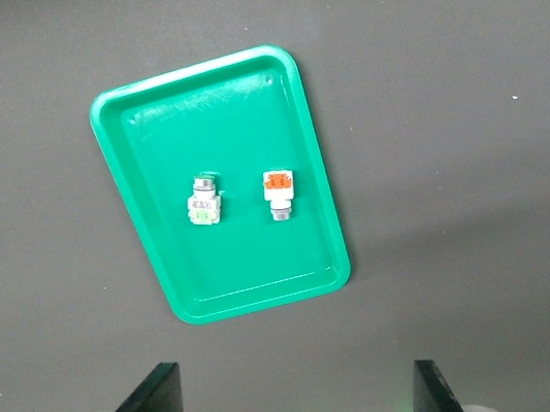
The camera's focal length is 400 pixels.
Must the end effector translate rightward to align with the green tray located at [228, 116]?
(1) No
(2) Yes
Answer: (1) No
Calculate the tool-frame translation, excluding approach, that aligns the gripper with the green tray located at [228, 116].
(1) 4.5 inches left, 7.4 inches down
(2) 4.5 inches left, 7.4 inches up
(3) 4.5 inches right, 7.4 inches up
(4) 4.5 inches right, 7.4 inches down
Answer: (2) 4.5 inches left, 7.4 inches up
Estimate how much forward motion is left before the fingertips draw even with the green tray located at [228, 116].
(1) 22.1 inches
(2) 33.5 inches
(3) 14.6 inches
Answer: (3) 14.6 inches
